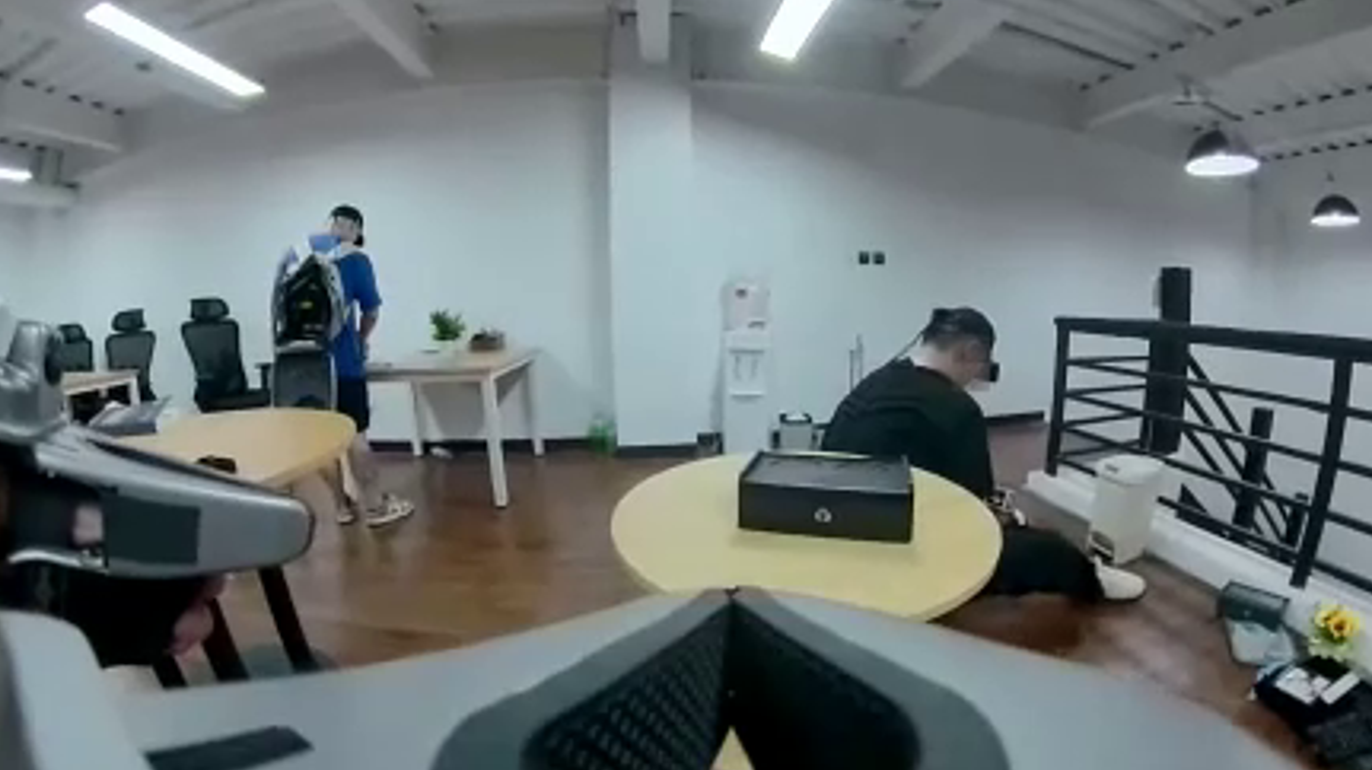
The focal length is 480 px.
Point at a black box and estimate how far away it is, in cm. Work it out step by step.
Pixel: (826, 494)
Endpoints: (740, 488), (912, 503)
Size in pixels = sqrt((912 - 740)^2 + (503 - 488)^2) = 173 px
True size: about 23.1 cm
Depth = focal length * true size / size in pixels = 480 * 23.1 / 173 = 64.1 cm
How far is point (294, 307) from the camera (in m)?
1.740
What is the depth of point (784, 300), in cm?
332.0
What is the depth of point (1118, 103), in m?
2.901
